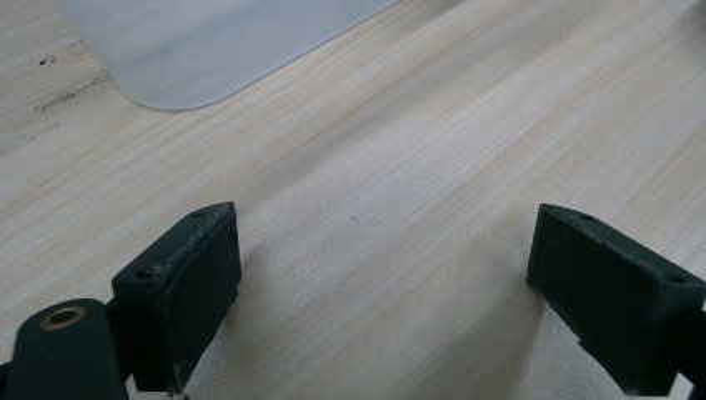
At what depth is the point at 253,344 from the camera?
0.097 meters

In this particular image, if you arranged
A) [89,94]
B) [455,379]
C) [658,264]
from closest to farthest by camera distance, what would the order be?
[658,264] → [455,379] → [89,94]

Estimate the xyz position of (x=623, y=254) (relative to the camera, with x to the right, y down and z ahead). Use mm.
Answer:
(50, 10, 67)

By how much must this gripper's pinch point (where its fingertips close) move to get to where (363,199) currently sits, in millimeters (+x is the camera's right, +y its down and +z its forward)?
(-6, -8, 3)

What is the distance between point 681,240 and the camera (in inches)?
4.34

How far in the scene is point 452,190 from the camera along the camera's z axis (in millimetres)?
118

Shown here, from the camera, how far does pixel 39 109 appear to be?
13.3cm

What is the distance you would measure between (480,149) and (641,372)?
0.259ft

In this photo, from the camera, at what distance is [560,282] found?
82mm

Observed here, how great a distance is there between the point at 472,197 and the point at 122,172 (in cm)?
11.7

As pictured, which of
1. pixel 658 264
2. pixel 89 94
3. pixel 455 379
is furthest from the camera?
pixel 89 94

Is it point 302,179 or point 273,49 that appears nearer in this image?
point 302,179

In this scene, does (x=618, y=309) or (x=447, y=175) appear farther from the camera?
(x=447, y=175)

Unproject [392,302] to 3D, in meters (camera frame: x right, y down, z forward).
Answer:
(0.011, 0.029, 0.102)

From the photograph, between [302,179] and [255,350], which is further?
[302,179]

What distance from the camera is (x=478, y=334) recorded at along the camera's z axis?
0.098m

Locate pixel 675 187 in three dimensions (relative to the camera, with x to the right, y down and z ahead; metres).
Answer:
(0.107, -0.004, 0.119)

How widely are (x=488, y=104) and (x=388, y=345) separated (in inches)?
3.70

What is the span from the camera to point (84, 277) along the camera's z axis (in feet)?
0.343

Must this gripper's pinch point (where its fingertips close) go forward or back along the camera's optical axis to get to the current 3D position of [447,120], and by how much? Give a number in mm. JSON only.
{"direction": "forward", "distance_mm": 18}

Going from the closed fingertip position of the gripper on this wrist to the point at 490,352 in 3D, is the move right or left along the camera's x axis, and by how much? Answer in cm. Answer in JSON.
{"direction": "right", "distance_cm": 2.7}

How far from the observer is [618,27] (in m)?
0.156

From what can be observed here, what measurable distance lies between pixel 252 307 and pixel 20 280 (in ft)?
0.224

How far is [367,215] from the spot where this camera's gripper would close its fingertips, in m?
0.006

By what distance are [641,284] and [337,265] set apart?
71 millimetres

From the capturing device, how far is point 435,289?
0.339 feet
